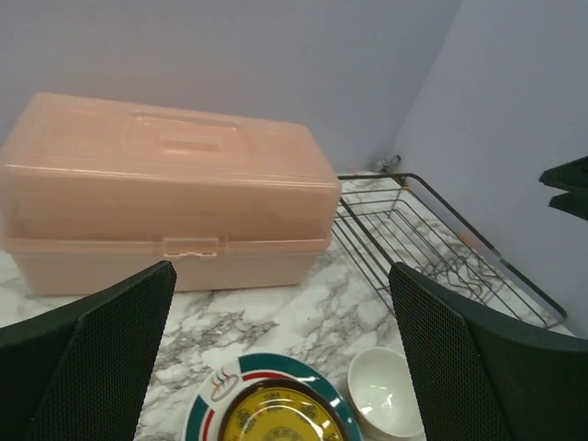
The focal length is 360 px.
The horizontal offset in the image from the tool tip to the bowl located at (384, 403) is 12.8 cm right.
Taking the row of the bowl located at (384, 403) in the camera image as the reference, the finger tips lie above it.
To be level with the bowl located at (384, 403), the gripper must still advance 4.6 cm.
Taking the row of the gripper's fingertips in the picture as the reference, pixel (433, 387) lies below it.
